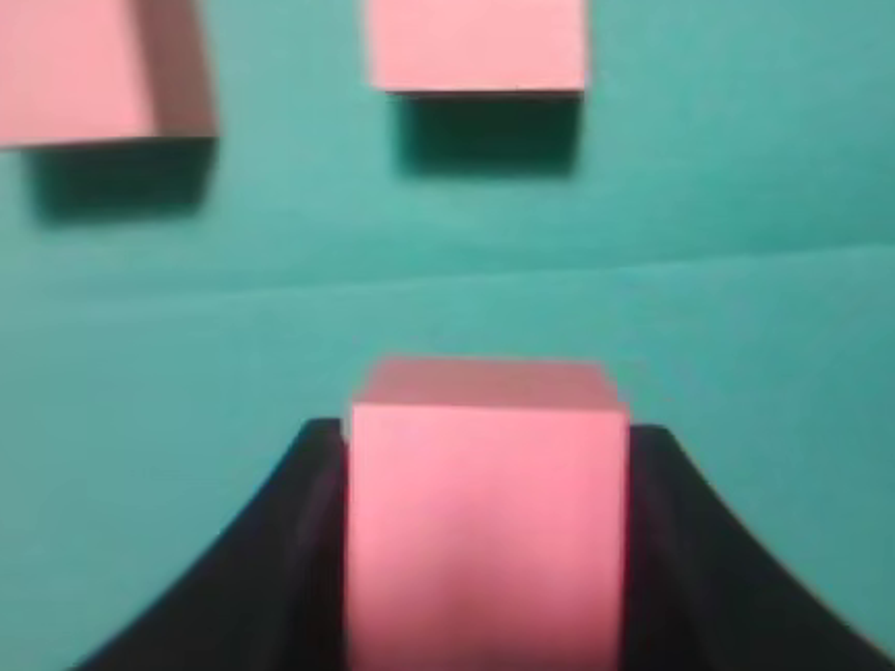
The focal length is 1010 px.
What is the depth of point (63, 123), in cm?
14.3
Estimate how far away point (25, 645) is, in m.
0.185
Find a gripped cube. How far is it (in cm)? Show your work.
Position in the image: (487, 485)
Opposite edges: (349, 520), (625, 529)
Size in the image = sqrt((625 - 349)**2 + (529 - 520)**2) = 276 px
Physical size ~ 2.9 cm
Distance = focal length * physical size / size in the image = 1010 * 2.9 / 276 = 10.6 cm
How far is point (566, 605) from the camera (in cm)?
10.5
